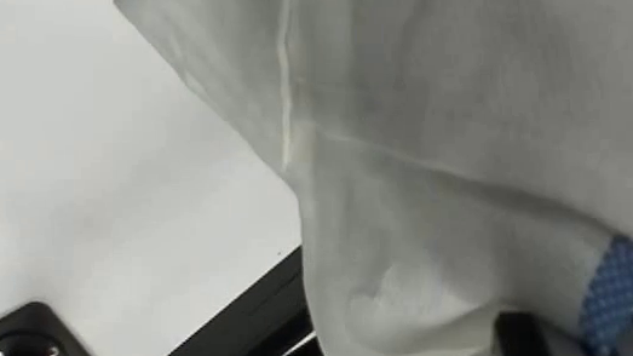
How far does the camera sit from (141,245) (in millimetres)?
657

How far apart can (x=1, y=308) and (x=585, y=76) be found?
59.4 cm

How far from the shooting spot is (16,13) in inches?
23.09

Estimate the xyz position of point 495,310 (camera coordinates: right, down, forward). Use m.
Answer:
(0.032, 0.024, 0.156)

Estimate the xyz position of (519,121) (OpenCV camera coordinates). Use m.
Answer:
(0.035, -0.010, 0.149)

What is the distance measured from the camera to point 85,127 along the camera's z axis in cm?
61.9

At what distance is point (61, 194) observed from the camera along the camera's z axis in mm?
635

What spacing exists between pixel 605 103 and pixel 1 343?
60.5 cm

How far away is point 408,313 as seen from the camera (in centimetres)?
17.0

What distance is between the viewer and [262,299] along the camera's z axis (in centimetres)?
46.5

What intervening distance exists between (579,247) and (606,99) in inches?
0.97

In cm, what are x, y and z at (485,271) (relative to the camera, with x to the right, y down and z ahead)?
(3.0, 1.7, 15.6)

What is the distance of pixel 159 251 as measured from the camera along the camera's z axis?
0.66 metres

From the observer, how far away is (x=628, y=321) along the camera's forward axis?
0.484 ft

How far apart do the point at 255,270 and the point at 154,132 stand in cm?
13.0

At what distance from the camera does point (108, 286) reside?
26.25 inches

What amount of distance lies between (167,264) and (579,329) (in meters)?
0.54
